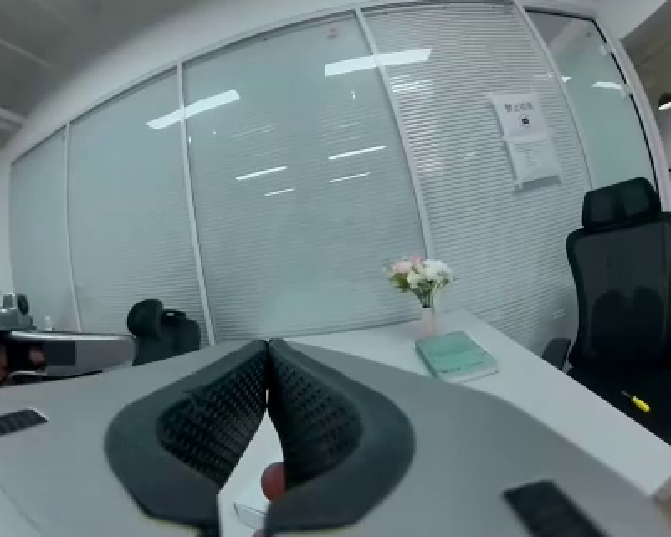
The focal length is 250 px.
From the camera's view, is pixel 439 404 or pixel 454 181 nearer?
pixel 439 404

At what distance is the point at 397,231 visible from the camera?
3.970 ft

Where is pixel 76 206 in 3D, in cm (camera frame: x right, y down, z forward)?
(-177.6, -35.5, 113.9)

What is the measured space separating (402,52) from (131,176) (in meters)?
1.756

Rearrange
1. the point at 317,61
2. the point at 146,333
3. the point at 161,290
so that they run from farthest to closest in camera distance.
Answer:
the point at 161,290
the point at 317,61
the point at 146,333

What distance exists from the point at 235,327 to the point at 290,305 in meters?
0.319

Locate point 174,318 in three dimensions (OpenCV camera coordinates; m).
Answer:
(-0.650, 0.237, 0.928)

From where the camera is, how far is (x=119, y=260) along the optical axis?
1.196 m

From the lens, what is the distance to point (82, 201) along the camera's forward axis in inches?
44.75

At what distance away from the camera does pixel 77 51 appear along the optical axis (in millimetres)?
941

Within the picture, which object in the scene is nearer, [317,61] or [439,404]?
[439,404]

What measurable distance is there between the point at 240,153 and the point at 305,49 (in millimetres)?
712

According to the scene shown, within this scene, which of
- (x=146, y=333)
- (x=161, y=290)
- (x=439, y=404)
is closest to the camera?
(x=439, y=404)

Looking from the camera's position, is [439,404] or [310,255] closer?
[439,404]

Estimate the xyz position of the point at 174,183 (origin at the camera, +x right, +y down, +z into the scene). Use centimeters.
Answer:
(-87.3, -45.3, 114.8)

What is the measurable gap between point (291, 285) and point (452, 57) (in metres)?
1.503

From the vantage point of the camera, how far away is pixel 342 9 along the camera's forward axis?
3.367 ft

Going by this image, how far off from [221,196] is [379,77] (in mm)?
1044

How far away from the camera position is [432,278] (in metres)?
0.853

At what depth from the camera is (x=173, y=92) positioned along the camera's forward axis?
1.075m

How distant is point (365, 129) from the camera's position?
45.07 inches

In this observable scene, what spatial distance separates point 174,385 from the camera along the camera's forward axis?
0.215 feet

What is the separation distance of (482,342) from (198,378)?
101.2 cm
